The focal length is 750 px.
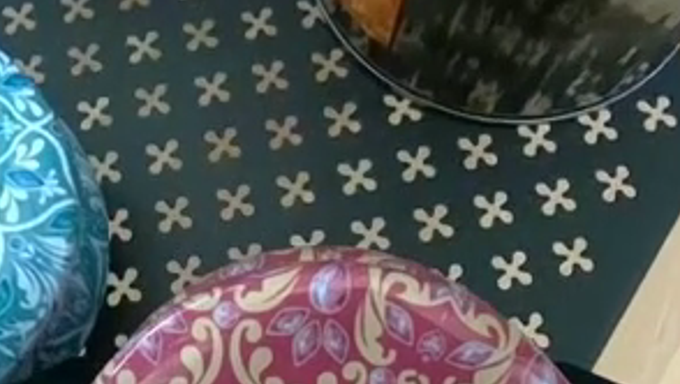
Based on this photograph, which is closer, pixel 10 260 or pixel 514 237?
pixel 10 260

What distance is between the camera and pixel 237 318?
75 millimetres

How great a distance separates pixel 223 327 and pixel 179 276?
0.057 metres

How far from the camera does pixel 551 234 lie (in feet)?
0.455

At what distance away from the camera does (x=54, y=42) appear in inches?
5.52

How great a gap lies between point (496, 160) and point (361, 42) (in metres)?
0.032

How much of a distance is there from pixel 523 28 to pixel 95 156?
0.248 ft

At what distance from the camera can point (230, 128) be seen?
139 millimetres

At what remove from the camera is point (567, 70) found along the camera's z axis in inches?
5.12

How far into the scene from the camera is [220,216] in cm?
13.3

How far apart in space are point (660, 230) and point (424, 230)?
42mm

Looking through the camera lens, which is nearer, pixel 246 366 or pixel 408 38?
pixel 246 366

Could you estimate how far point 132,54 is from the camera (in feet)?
0.463

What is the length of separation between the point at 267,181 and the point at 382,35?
0.032 m

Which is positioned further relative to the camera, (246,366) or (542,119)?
(542,119)

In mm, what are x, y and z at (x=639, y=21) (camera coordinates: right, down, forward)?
(43, -25, 119)

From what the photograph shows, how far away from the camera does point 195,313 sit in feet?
0.247

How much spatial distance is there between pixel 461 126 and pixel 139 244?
63 mm

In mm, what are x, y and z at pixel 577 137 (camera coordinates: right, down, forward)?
(43, -9, 145)

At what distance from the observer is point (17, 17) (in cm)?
14.1

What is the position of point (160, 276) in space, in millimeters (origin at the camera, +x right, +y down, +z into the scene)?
(-32, 15, 128)
